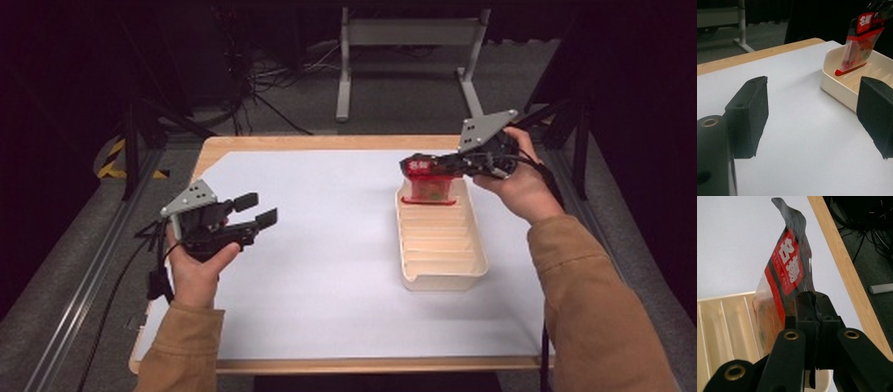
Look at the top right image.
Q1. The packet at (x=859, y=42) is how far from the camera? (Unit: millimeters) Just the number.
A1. 340

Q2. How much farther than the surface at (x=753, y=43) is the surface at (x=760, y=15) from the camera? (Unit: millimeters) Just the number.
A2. 381

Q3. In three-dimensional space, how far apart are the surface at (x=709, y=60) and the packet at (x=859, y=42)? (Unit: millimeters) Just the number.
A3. 1613

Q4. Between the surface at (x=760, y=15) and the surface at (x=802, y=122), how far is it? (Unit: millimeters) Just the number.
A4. 2437

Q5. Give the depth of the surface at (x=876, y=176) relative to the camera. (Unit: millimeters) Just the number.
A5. 275

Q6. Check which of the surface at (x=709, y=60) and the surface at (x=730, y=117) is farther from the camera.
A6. surface at (x=709, y=60)

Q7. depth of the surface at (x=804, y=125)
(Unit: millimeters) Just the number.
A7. 336

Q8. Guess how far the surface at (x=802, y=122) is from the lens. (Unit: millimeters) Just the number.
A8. 340

